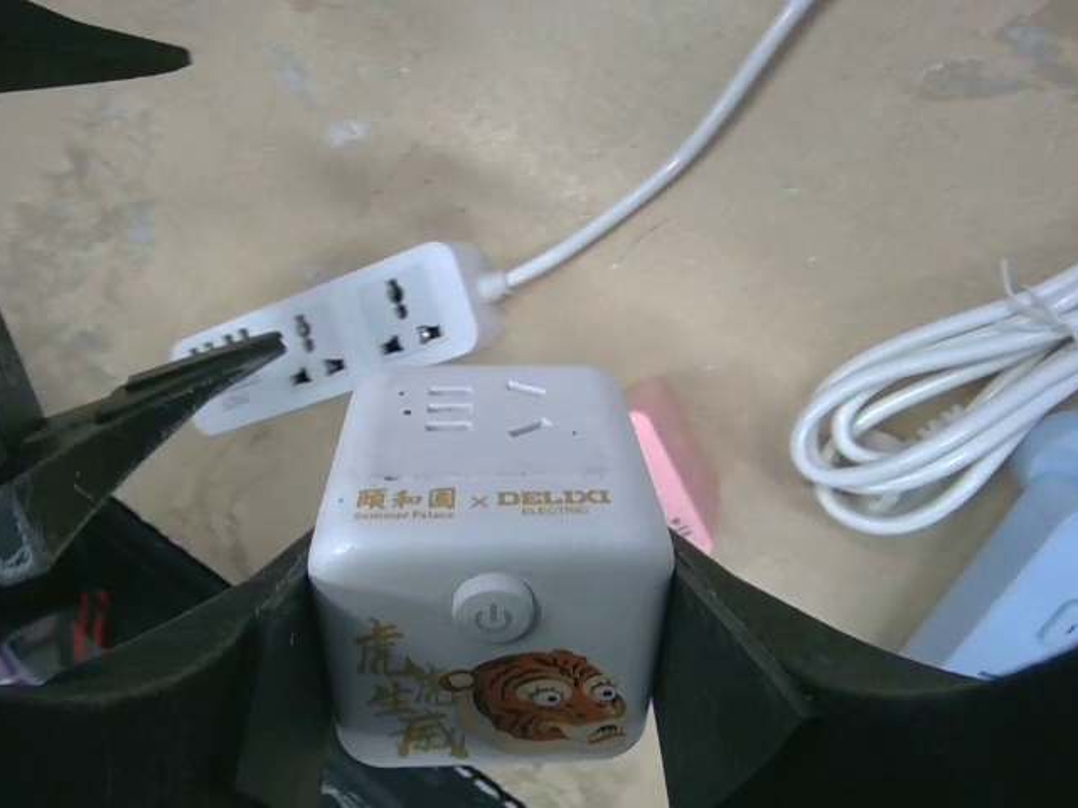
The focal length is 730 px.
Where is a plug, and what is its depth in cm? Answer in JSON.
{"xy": [489, 514], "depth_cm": 10.8}
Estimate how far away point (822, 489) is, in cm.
26.6
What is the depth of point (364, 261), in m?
0.344
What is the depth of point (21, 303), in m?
0.422
